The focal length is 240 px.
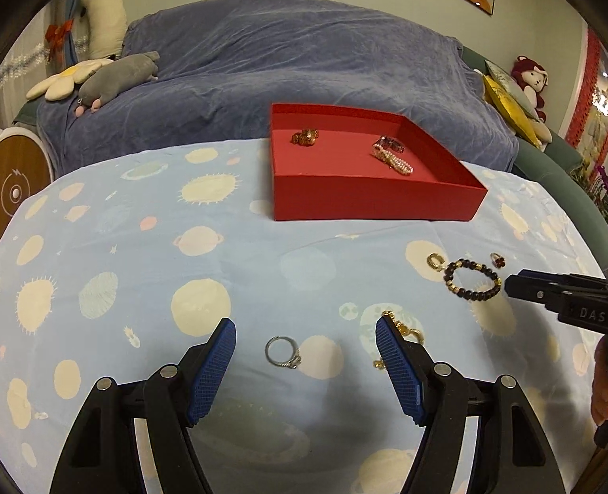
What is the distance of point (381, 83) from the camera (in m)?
0.85

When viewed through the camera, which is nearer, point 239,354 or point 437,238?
point 239,354

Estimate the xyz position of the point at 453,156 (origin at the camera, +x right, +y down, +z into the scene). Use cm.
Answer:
(20.1, -12.5, 27.3)

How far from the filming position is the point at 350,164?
0.31 meters

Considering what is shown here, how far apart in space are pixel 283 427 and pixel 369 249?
0.16 m

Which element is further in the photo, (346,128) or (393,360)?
(346,128)

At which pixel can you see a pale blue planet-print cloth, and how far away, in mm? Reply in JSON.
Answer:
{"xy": [148, 247], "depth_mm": 189}

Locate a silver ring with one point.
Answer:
[282, 352]

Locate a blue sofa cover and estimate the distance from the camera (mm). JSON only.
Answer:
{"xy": [306, 65], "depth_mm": 879}

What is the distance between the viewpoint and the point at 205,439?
0.10 m

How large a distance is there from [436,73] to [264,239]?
1.44m

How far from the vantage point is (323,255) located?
0.658ft

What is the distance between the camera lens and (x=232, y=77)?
2.475 feet

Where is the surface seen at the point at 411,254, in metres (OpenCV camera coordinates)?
(0.099, 0.006, 0.212)

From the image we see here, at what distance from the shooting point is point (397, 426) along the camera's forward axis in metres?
0.11

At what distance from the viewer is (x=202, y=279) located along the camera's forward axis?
174 millimetres

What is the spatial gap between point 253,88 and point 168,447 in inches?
33.97

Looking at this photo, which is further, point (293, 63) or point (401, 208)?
point (293, 63)

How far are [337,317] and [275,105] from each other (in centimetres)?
34.0

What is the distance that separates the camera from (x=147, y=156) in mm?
310
